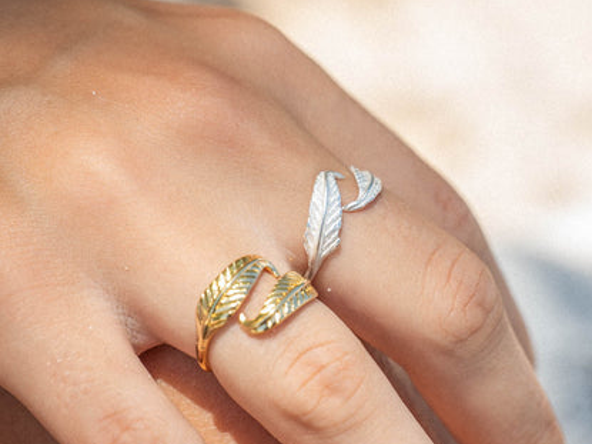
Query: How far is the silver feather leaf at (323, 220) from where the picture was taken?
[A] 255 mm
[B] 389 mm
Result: A
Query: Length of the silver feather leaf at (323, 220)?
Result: 17 mm
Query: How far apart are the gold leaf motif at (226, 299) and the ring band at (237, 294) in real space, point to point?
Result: 2 mm
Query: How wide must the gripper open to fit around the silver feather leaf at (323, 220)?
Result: 5 mm
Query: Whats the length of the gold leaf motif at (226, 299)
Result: 17 mm
